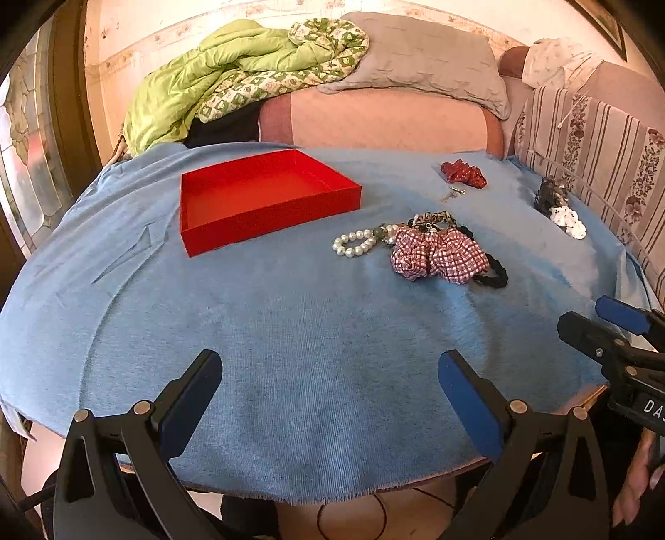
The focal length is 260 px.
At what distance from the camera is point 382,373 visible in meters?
0.167

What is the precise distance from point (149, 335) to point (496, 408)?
0.243 metres

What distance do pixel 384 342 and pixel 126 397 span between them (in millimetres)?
210

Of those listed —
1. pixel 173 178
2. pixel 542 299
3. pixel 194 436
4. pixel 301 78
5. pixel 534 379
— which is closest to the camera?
pixel 194 436

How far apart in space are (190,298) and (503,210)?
1.577 ft

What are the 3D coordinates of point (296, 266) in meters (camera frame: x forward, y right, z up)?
(0.252, -0.035, 0.011)

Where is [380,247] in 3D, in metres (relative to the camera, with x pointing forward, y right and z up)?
(0.276, 0.055, 0.033)

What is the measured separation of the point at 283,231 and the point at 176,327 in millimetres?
169

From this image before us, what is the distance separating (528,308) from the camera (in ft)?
0.663

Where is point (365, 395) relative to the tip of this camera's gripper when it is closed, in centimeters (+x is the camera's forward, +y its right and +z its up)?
(2.6, 2.3, -4.3)

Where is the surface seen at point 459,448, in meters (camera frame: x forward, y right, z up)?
(0.122, 0.083, -0.110)

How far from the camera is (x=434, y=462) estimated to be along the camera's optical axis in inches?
4.65

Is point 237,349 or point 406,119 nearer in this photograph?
point 237,349

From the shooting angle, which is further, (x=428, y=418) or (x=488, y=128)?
(x=488, y=128)

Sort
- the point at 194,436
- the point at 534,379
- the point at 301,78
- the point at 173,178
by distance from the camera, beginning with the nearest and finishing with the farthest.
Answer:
the point at 194,436, the point at 534,379, the point at 173,178, the point at 301,78

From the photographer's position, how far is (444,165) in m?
0.463

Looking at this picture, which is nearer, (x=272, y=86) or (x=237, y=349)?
(x=237, y=349)

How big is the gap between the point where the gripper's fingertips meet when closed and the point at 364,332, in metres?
0.067

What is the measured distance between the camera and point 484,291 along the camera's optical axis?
0.724 ft

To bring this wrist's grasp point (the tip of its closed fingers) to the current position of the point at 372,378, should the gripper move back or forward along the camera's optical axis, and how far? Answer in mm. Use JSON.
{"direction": "forward", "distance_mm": 34}

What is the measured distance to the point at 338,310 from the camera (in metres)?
0.210

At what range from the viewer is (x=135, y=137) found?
524 millimetres

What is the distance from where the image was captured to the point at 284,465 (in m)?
0.122

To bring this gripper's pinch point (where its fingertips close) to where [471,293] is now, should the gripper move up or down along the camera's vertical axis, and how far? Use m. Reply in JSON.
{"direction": "up", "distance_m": 0.021}

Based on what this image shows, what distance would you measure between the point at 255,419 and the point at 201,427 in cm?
4.0

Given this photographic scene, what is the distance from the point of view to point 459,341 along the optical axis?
0.592 ft

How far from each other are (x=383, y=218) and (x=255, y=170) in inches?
11.36
